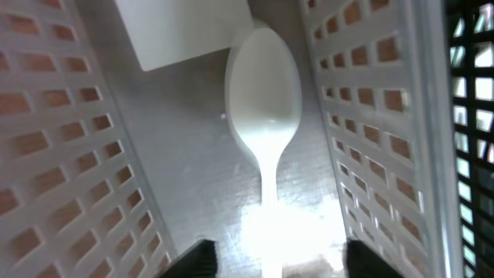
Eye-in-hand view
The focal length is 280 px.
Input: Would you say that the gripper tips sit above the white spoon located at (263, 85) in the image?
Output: No
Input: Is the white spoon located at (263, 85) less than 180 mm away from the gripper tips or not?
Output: Yes
